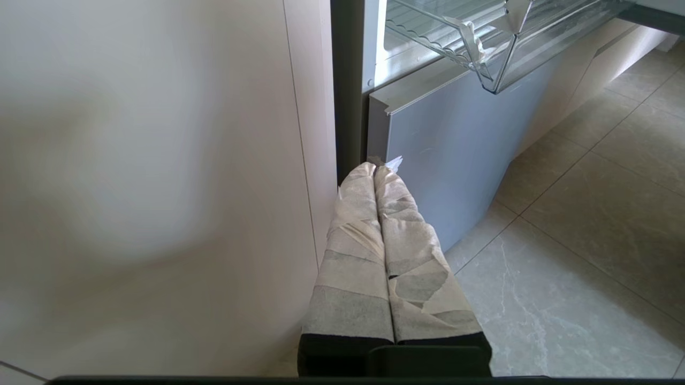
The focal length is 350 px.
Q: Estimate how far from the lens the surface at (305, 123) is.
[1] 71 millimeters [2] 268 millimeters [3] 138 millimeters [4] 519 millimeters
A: [4]
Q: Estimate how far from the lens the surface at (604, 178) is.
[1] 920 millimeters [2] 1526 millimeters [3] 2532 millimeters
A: [2]
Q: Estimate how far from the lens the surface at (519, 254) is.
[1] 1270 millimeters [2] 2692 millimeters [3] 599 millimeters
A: [1]
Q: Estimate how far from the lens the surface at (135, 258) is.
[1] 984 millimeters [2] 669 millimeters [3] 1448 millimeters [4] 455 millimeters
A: [4]
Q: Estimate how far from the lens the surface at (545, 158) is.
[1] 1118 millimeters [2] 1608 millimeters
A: [2]
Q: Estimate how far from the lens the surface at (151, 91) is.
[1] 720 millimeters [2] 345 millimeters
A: [2]
